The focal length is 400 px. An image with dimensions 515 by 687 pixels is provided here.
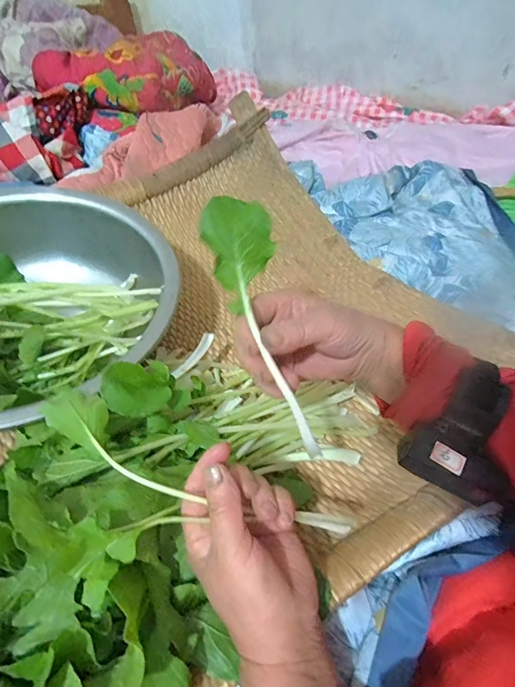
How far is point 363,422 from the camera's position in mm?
430

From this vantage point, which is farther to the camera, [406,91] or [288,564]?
[406,91]

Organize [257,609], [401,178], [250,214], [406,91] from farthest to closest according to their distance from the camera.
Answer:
[406,91]
[401,178]
[250,214]
[257,609]

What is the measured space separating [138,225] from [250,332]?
0.293 m

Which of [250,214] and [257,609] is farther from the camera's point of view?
[250,214]

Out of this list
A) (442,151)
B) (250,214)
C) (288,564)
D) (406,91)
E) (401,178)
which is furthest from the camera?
(406,91)

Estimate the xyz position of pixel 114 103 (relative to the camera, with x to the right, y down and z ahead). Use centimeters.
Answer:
(-32.0, -53.7, 88.7)

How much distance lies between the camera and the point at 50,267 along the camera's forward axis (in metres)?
0.535

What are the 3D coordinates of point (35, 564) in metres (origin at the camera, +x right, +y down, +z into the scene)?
(-0.132, 0.131, 0.234)

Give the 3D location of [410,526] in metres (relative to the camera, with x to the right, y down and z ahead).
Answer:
(0.119, 0.142, 0.307)

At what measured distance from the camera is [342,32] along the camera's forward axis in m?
1.036

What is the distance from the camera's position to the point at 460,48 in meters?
0.956

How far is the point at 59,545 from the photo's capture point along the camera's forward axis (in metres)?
0.230

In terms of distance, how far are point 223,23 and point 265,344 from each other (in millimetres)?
1350

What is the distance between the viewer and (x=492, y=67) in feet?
3.150

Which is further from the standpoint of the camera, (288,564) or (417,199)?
(417,199)

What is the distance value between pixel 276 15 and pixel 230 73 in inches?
7.94

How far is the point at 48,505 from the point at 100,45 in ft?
3.995

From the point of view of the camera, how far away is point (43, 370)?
1.388 ft

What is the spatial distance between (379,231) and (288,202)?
16.6cm

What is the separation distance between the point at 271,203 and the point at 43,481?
509 millimetres

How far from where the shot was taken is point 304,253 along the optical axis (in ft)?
1.920

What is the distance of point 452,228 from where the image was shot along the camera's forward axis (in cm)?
67.7
